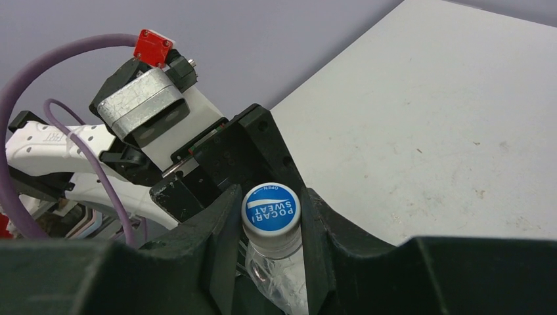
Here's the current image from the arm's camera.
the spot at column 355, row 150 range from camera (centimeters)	61
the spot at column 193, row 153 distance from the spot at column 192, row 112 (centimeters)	3
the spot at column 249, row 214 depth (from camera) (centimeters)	13
